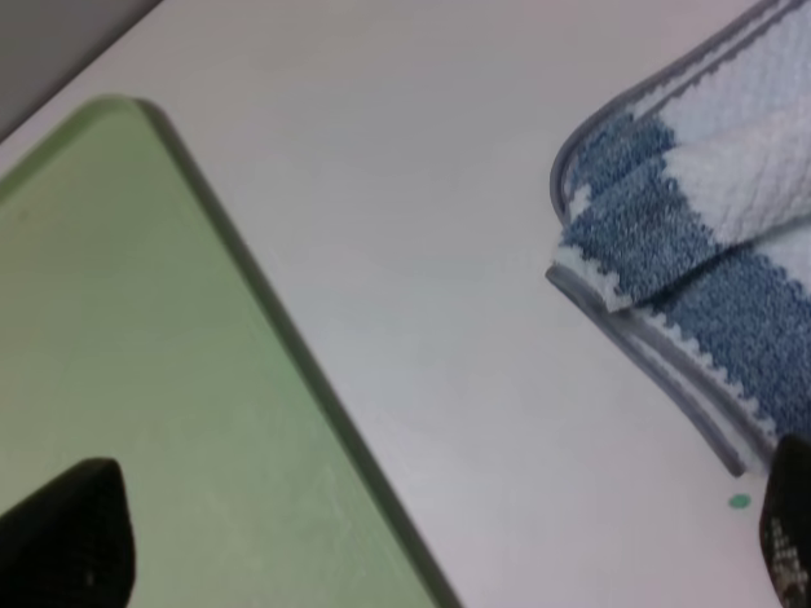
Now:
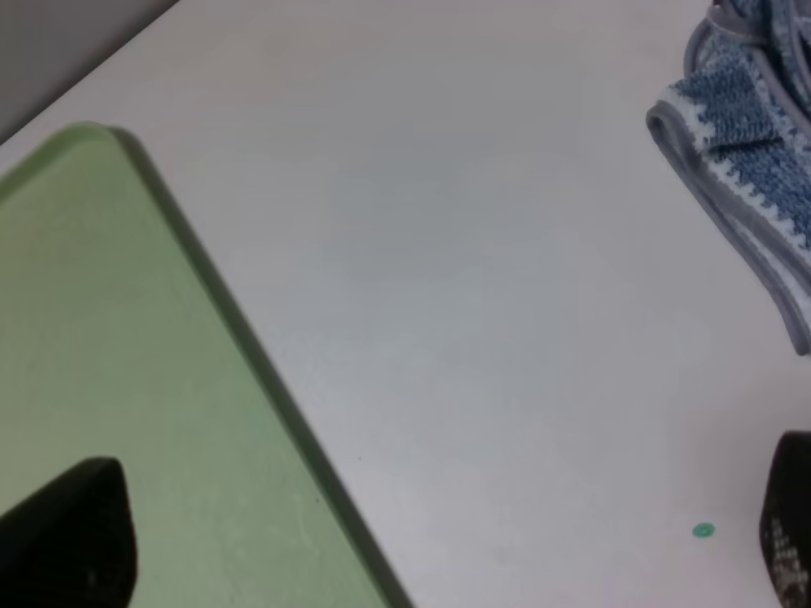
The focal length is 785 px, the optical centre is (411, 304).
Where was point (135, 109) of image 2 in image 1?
[159, 80]
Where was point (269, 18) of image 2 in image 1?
out of view
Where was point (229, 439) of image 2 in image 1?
[258, 409]
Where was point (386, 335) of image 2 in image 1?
[413, 306]
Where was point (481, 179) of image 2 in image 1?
[510, 145]
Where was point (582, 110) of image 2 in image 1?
[614, 73]
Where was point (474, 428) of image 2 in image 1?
[503, 399]
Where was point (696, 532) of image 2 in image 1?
[731, 501]
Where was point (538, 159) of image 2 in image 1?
[569, 124]
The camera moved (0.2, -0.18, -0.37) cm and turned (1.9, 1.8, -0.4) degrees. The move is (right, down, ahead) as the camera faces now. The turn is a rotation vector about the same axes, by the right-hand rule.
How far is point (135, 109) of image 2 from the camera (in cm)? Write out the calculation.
In image 1: (159, 80)
Lens distortion: small
With the camera's turn undone = (159, 80) rotated by (-1.9, -1.8, 0.4) degrees = (135, 104)
Parallax in y = 104 − 109 = -5 px, too small to triangulate
Depth ≈ 50.9 cm
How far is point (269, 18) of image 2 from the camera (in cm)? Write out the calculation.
In image 1: out of view, so can't triangulate
Depth ≈ 48.9 cm
